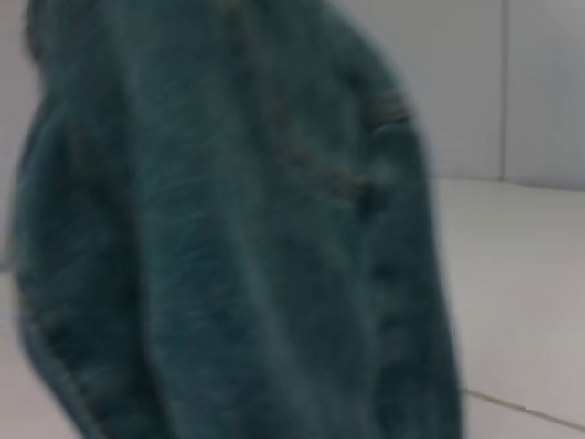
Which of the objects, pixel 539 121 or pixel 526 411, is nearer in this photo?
pixel 526 411

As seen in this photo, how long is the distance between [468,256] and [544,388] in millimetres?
260

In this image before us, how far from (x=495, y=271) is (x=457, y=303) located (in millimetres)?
92

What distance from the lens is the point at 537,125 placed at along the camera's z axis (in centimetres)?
81.9

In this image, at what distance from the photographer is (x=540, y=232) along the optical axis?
691mm

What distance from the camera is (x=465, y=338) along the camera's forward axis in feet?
1.497

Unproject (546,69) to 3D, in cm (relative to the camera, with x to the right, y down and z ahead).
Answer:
(34.9, -21.3, 78.9)

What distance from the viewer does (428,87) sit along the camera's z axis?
89.9cm

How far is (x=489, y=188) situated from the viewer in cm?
89.6

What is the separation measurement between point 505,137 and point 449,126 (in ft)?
0.297

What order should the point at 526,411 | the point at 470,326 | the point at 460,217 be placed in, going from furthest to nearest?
the point at 460,217
the point at 470,326
the point at 526,411

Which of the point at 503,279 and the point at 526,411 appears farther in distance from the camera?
the point at 503,279

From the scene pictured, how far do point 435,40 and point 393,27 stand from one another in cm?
7.6

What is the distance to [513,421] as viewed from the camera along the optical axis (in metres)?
0.352

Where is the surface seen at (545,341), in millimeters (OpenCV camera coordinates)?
(195, 95, 443)

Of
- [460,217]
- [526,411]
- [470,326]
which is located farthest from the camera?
[460,217]

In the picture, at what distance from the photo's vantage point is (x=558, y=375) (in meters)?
0.397

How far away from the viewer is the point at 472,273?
1.928 feet

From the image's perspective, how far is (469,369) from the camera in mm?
412

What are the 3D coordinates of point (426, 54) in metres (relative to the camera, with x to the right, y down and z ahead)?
(0.203, -0.265, 0.885)

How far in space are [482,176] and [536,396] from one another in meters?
0.566

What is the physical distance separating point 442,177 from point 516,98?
0.598 feet

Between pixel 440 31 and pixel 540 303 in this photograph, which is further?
pixel 440 31
